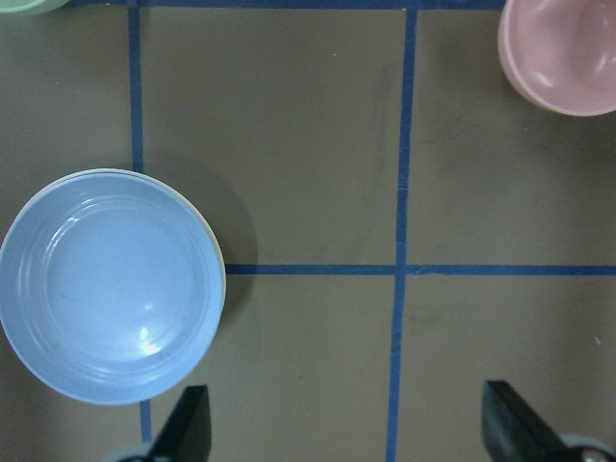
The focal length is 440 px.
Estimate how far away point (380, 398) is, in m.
0.442
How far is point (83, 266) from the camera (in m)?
0.415
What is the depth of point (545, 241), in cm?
42.4
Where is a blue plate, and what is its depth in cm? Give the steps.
Pixel: (112, 269)
Opposite edges: (112, 169), (112, 403)
Apparent size = 403 − 169 = 234 px
True size ≈ 21.0 cm
Distance = focal length × true size ÷ apparent size = 440 × 21.0 ÷ 234 = 39.5 cm
